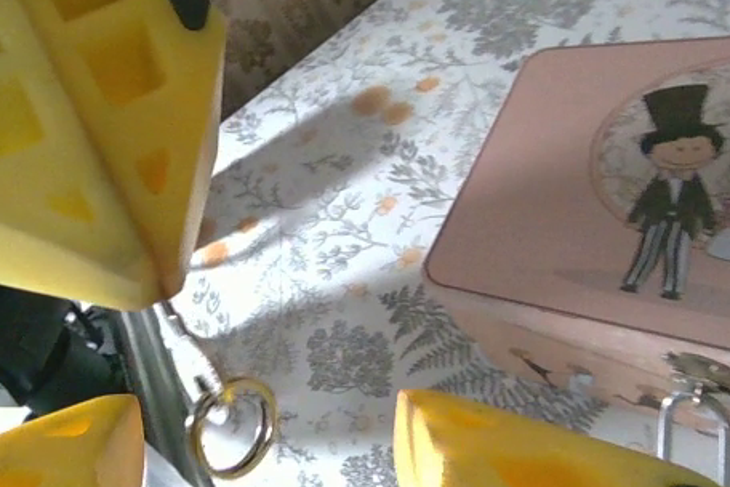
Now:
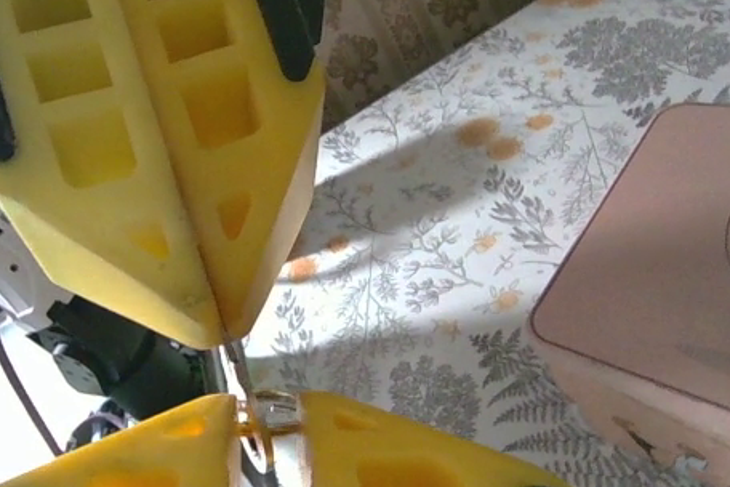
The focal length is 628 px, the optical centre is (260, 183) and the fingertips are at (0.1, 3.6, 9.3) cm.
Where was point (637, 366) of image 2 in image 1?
[522, 294]
